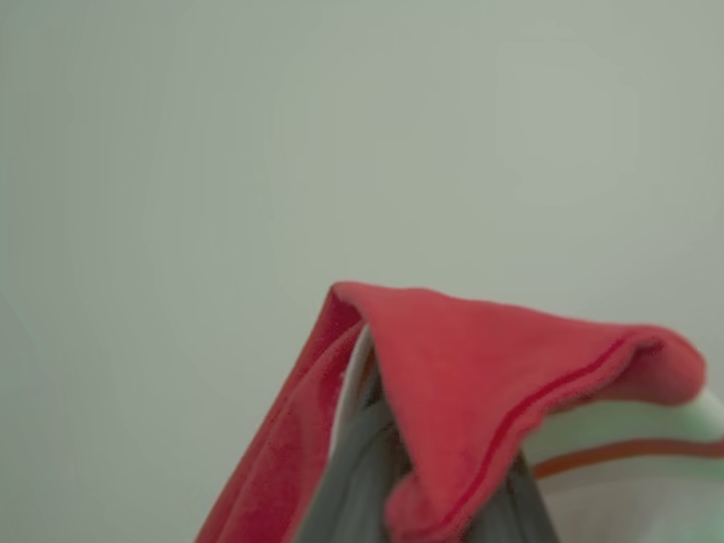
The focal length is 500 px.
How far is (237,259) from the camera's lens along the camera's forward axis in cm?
57.4

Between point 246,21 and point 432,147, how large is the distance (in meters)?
0.258

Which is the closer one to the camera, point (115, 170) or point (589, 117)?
point (589, 117)

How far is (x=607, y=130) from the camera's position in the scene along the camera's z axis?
0.517 m

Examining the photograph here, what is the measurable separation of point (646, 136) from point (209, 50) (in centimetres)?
50.2

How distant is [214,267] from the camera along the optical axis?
22.72 inches

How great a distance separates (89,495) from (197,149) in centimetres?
40.4

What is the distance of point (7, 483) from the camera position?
590mm

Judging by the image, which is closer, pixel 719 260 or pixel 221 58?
pixel 719 260

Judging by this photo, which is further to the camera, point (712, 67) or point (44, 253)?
point (44, 253)

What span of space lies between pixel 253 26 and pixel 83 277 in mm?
343

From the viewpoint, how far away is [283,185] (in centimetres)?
57.4

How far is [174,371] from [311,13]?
1.414ft

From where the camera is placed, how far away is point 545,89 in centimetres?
53.3

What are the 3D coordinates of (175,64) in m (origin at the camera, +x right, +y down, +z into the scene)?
(-0.210, -0.236, 0.607)

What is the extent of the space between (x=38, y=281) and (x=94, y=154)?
0.157 metres

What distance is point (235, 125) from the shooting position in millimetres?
589

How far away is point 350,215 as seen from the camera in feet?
1.828

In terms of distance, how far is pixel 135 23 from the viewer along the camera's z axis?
24.39 inches

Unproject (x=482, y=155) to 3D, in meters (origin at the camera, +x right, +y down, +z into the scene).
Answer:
(0.132, -0.128, 0.538)

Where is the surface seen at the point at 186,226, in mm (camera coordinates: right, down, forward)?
(-194, -49, 588)
